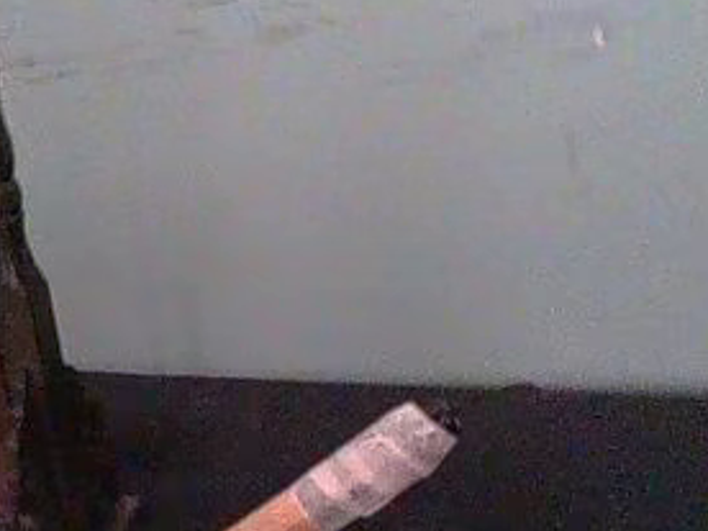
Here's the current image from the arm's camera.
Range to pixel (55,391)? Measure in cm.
30.1
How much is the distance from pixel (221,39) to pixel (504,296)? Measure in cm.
16.4
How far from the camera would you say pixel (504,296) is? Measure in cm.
45.8
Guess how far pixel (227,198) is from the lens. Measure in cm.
45.8
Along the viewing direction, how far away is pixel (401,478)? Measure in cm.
20.6
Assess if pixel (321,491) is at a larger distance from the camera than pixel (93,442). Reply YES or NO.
NO
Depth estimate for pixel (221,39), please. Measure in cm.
42.7
